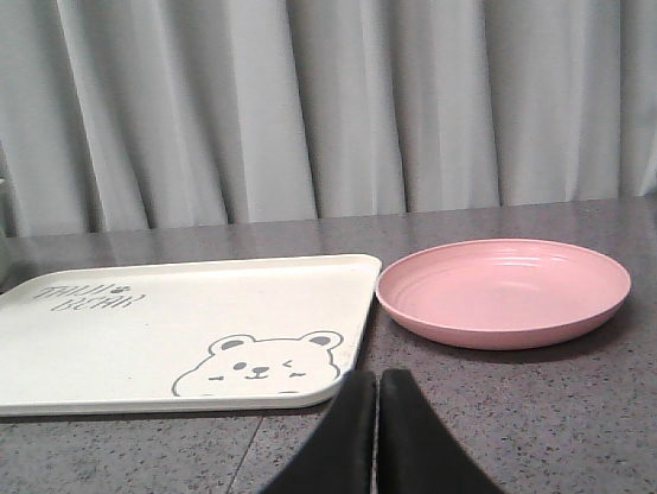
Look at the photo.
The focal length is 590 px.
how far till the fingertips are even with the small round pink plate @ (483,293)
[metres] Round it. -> 0.36 m
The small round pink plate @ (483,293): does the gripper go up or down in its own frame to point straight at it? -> down
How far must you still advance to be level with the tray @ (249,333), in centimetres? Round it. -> 32 cm
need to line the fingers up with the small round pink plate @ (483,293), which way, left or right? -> right
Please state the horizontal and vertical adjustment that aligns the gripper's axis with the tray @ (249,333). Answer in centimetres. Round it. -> left by 10 cm / down by 15 cm
